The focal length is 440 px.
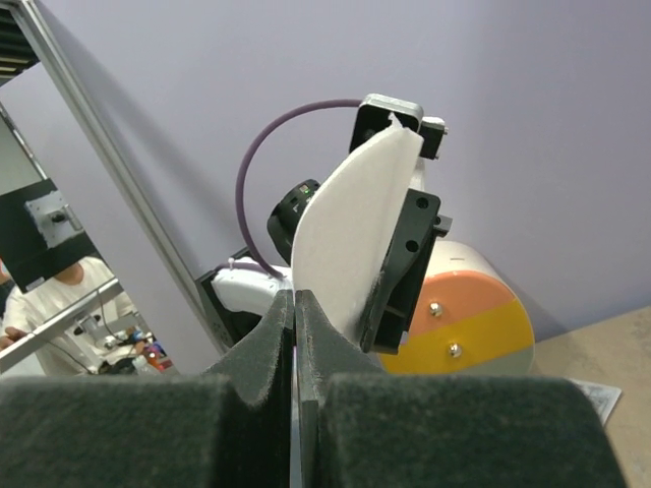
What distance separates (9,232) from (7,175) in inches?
115.56

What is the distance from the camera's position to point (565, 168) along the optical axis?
2.471 ft

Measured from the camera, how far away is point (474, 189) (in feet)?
2.548

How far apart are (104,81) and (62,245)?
1.700 ft

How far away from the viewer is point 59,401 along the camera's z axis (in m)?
0.032

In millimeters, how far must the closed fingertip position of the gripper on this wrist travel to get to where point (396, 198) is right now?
56

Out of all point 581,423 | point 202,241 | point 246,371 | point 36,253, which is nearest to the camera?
point 581,423

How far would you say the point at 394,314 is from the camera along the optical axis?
268 millimetres

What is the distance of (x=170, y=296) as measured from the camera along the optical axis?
3.215 ft

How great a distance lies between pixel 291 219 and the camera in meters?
0.369

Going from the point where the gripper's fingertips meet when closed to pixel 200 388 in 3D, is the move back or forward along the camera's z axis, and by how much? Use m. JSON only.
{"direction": "back", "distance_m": 0.116}

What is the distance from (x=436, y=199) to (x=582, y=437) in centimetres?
25.4

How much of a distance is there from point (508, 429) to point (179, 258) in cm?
85.2

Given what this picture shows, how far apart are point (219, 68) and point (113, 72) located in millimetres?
191

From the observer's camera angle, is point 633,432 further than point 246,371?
Yes

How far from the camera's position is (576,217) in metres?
0.780

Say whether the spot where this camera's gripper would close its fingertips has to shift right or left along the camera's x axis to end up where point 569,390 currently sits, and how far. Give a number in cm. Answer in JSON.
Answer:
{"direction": "right", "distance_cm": 3.0}

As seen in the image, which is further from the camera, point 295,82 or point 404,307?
point 295,82

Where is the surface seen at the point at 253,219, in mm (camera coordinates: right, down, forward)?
(-136, -46, 825)

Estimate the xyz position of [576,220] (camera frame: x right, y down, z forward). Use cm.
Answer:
(42.9, -4.1, 78.2)

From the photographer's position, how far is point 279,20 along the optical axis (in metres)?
0.701

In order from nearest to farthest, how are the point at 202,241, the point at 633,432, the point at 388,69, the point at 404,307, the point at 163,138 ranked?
1. the point at 404,307
2. the point at 633,432
3. the point at 388,69
4. the point at 163,138
5. the point at 202,241

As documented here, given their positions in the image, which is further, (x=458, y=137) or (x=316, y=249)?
(x=458, y=137)

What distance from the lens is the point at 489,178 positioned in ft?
2.518

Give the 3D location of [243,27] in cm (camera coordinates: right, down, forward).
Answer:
(-13.3, -34.8, 70.8)

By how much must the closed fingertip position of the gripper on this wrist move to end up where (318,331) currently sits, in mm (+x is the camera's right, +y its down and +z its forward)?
(9, 3, -46)

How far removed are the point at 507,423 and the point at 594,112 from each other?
830 mm
